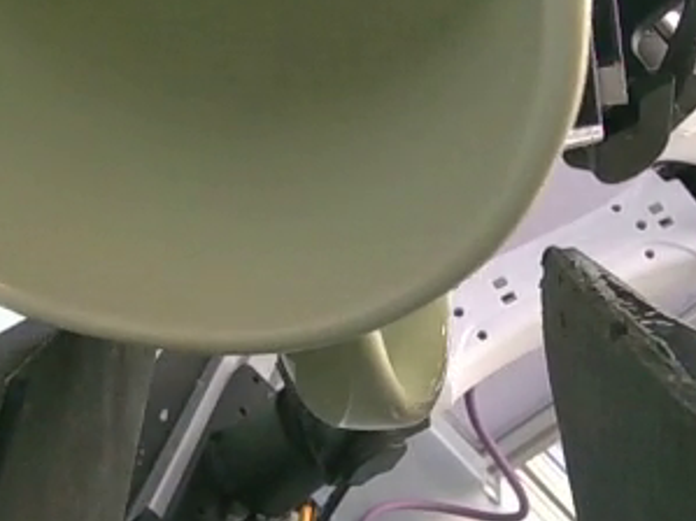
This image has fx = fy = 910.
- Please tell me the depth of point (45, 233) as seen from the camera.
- Around 11.1 centimeters.
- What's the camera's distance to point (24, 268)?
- 10.7 centimeters from the camera.
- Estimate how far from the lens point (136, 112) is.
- It's 12.8 centimeters away.
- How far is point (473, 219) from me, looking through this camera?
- About 8.9 centimeters from the camera.
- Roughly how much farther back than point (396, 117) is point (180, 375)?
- Point (180, 375) is farther by 51.5 centimeters.
